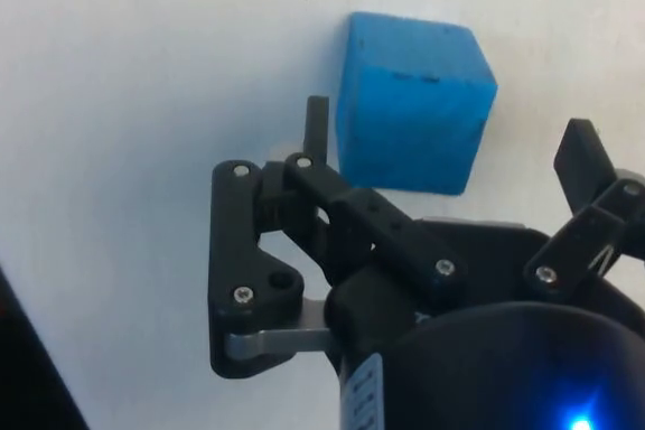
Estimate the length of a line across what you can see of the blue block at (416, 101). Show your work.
Real size ≈ 6.6 cm
Endpoints: (404, 189), (427, 21)
Apparent size = √((427 - 404)² + (189 - 21)²) = 170 px
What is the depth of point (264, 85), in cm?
28.3
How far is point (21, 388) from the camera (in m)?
0.40
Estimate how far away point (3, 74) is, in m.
0.28
